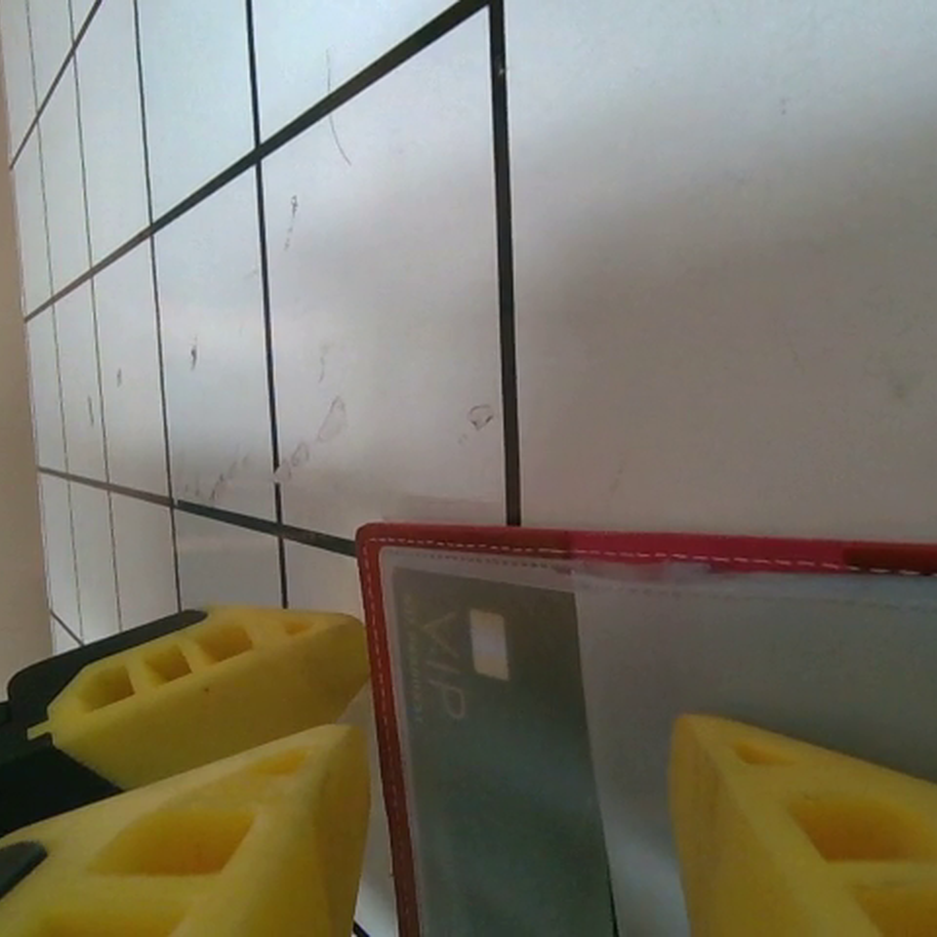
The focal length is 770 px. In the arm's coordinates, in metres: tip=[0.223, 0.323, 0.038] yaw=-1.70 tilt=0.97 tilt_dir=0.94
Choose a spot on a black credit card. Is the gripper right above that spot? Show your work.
Black credit card: pixel (510, 857)
Spot straight below the gripper: (636, 719)
Error right in the picture ≈ -0.028 m
Error up in the picture ≈ -0.033 m
Picture right, in the arm's axes = (cos(yaw), sin(yaw)) = (cos(-1.70), sin(-1.70)) = (-0.129, -0.992)
Picture up, in the arm's axes = (-sin(yaw), cos(yaw)) = (0.992, -0.129)
Move = error right * picture right + error up * picture up = -0.028 * (-0.129, -0.992) + (-0.033) * (0.992, -0.129) = (-0.029, 0.032) m
Goal = tip + move = (0.223, 0.323) + (-0.029, 0.032) = (0.194, 0.355) m
Distance to move = sqrt((-0.029)^2 + 0.032^2) = 0.043 m
Lined up (within 0.02 m)? 0.043 >= 0.02, so no
